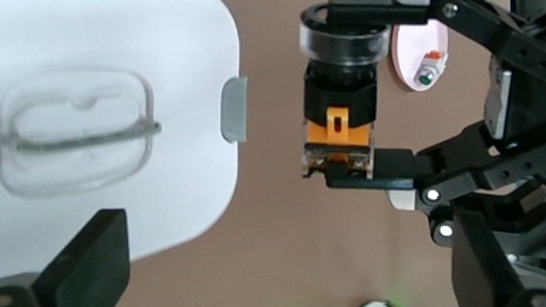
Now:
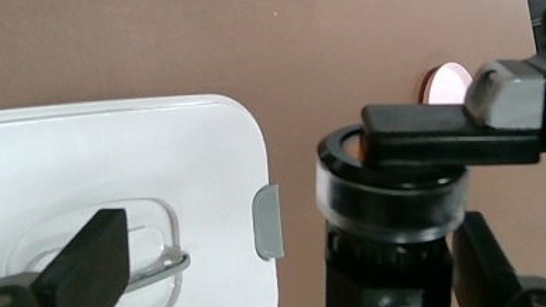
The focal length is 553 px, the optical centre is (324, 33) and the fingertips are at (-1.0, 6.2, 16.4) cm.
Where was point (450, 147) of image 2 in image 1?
[376, 13]
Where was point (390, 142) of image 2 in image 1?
[342, 10]
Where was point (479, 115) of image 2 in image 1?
out of view
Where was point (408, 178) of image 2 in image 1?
[353, 30]
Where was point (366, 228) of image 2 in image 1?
[327, 57]
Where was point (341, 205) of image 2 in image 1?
[314, 46]
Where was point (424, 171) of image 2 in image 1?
[362, 26]
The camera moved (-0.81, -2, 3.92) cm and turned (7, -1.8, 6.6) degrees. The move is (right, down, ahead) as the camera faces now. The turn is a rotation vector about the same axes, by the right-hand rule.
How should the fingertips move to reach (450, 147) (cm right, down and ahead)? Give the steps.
Same point in image 1: (376, 13)
Lens distortion: small
With the camera's turn undone = (376, 13) rotated by (-7, 1.8, -6.6) degrees = (395, 74)
Shift in y = 74 - 147 = -73 px
Pixels from centre = 74 - 33 = 41 px
Depth = (focal length · move down - pixels from centre · move ahead) / shift = (553 · (-2) - 41 · 3.92) / (-73) = (-1106 - 160.72) / (-73) = -1266.72 / (-73) = 17.4 cm
Right of the camera = (x - centre x) · depth / focal length = (450 - 324) · 17.4 / 553 = 4.0 cm
Down from the camera = (y - centre y) · depth / focal length = (147 - 33) · 17.4 / 553 = 3.6 cm
From the fingertips = (right, down, depth) - fingertips = (4.0, 3.6, 17.4) - (-1.0, 6.2, 16.4) = (5.0, -2.6, 1.0) cm
Between the fingers? no
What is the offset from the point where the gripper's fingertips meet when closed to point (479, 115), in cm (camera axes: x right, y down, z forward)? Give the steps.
Same point in image 1: out of view, so can't triangulate
Depth by eye ≈ 18.6 cm
Right of the camera = (x - centre x) · depth / focal length = (479 - 324) · 18.6 / 553 = 5.2 cm
Down from the camera = (y - centre y) · depth / focal length = (115 - 33) · 18.6 / 553 = 2.8 cm
From the fingertips = (right, down, depth) - fingertips = (5.2, 2.8, 18.6) - (-1.0, 6.2, 16.4) = (6.2, -3.4, 2.2) cm
Between the fingers? no
